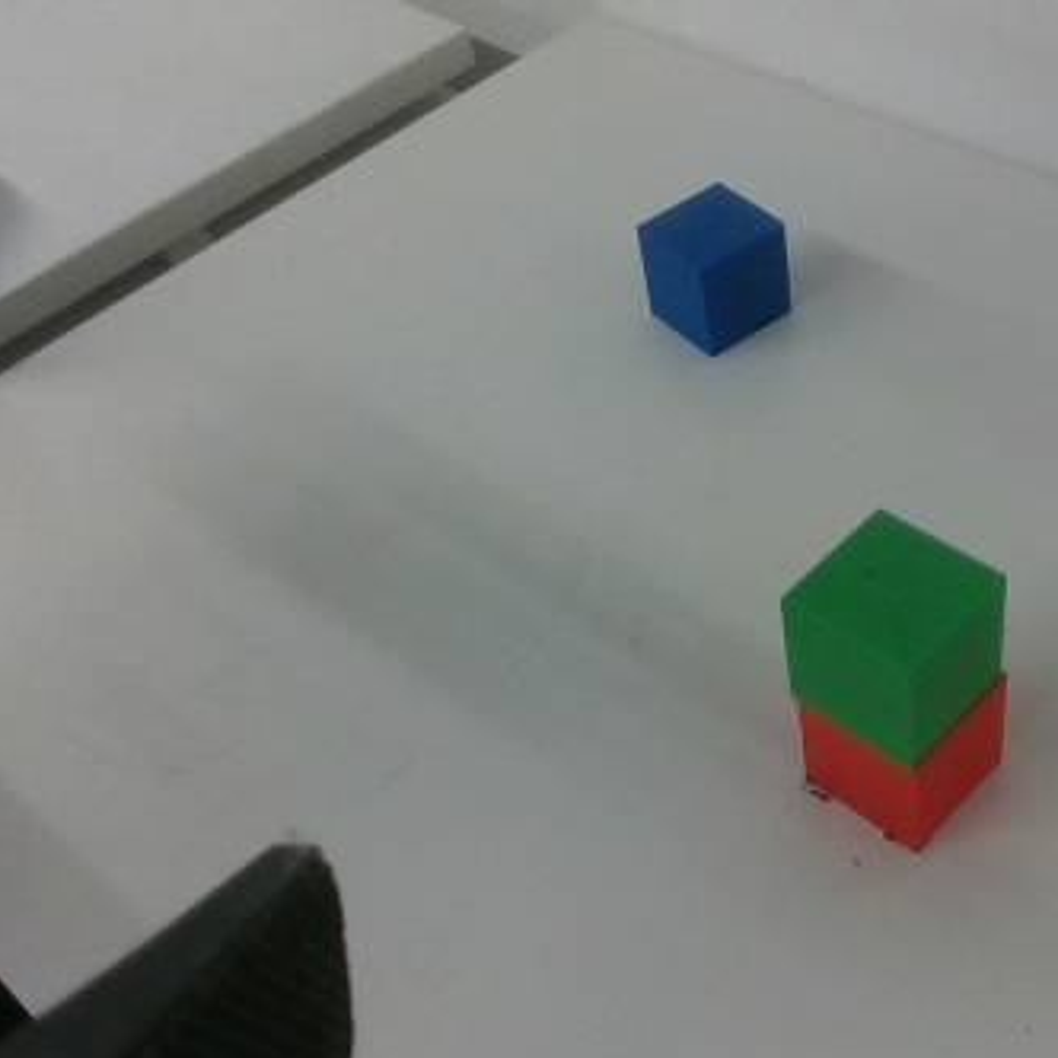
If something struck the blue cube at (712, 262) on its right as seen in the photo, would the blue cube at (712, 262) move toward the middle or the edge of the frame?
the middle
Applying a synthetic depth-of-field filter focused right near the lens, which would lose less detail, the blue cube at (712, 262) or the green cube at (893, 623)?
the green cube
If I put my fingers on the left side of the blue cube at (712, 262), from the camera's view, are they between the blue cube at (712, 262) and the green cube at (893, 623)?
no
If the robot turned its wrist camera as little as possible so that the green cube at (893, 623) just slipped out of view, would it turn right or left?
left
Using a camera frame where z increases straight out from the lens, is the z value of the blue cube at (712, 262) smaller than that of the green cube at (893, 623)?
no
